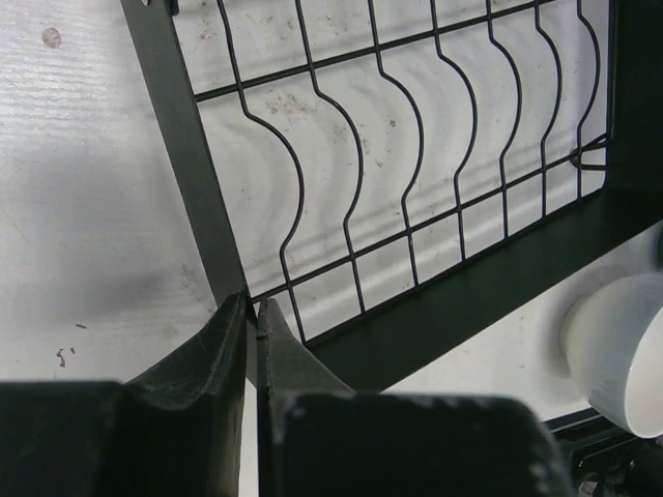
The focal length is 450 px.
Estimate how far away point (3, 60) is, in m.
0.163
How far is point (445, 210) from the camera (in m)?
0.272
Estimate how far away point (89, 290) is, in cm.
19.4
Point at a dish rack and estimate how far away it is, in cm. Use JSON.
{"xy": [594, 183], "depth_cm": 31.9}
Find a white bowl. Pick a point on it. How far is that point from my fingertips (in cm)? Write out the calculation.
Where the fingertips would meet: pixel (254, 305), depth ≈ 14.9 cm
White bowl: pixel (636, 328), depth ≈ 28.3 cm
Ahead = object depth − fingertip depth = 28.3 − 14.9 = 13.4 cm
Right of the fingertips ≈ 23.9 cm
Down from the fingertips ≈ 3.1 cm
Straight-line distance = √(ahead² + right² + down²) = √(13.4² + 23.9² + 3.1²) = 27.6 cm
